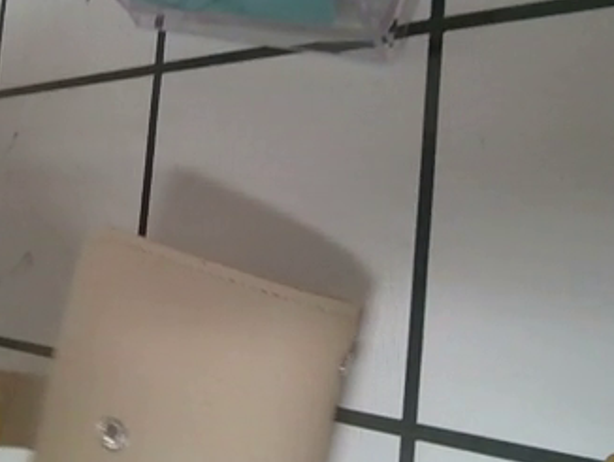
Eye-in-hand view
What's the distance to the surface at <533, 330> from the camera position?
16.8 cm

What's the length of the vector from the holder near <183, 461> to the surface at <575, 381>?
9.8 cm

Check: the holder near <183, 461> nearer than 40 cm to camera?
yes

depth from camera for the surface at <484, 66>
18.0 cm

